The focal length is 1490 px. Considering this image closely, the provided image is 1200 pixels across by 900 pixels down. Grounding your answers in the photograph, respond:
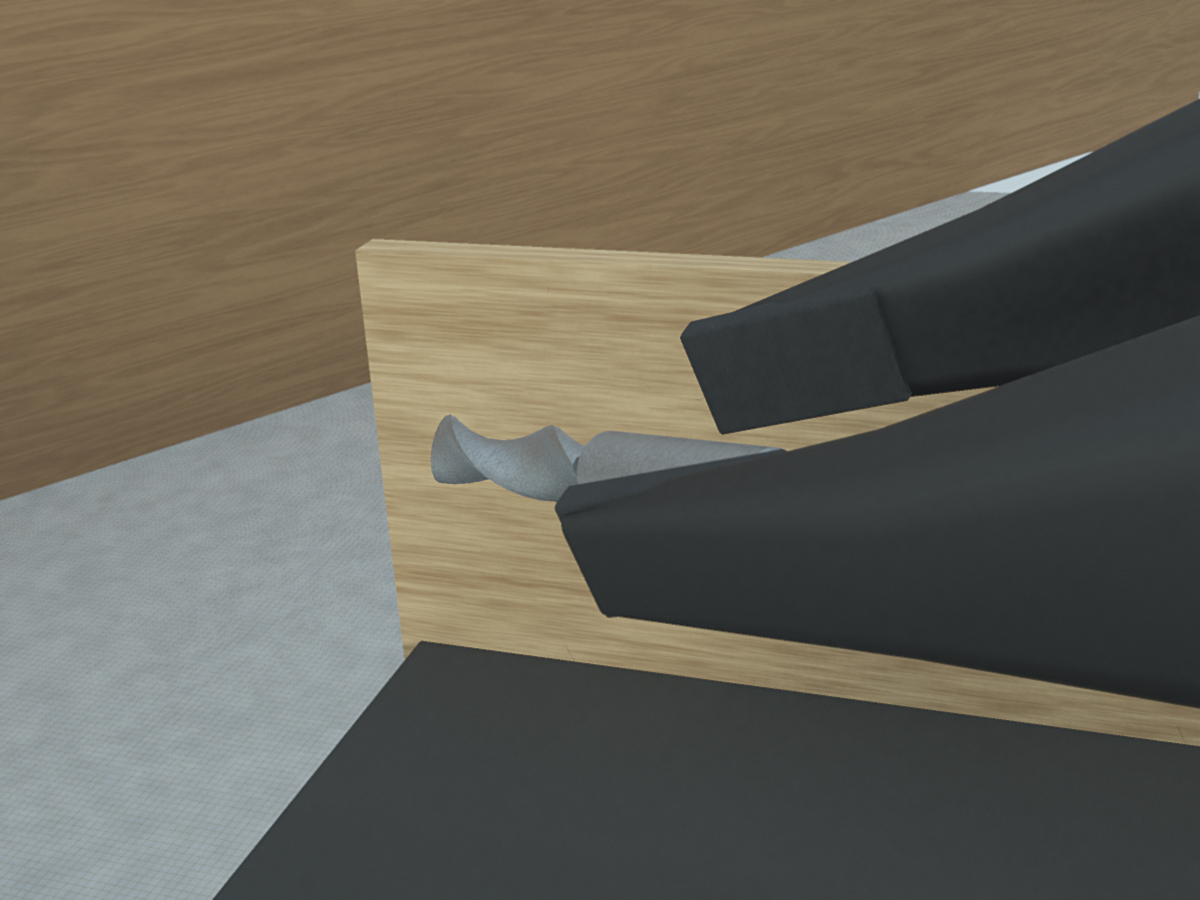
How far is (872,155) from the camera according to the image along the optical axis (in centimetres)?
417.4

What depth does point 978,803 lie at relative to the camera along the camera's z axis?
0.690 metres

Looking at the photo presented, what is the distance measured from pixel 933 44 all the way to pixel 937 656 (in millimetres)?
4291

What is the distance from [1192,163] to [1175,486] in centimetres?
7.9

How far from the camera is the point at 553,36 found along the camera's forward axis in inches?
131.85

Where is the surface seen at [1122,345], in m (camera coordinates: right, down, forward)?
(0.057, -0.011, 0.162)

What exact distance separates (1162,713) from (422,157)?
2.689 m

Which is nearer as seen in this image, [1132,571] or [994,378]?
[1132,571]

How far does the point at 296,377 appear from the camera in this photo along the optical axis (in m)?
3.172

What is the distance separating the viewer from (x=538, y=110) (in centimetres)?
338.1

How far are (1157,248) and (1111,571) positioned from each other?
7.5 cm

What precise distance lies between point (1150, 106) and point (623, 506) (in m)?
5.298

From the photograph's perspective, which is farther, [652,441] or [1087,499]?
[652,441]

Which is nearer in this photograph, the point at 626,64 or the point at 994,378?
the point at 994,378

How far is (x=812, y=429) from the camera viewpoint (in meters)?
0.718

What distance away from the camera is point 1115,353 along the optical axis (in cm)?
16.0

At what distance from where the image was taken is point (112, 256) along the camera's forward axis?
283.3 cm

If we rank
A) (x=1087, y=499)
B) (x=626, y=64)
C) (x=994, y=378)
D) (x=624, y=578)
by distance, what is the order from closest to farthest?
(x=1087, y=499) < (x=624, y=578) < (x=994, y=378) < (x=626, y=64)

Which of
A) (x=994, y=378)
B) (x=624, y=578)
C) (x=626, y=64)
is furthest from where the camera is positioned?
(x=626, y=64)

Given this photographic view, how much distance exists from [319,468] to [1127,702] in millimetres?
2312

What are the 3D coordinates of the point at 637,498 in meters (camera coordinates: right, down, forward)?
(0.005, 0.006, 0.199)

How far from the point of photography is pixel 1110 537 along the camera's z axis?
0.500ft

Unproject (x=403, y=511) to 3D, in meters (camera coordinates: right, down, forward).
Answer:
(-0.107, 0.034, 0.813)
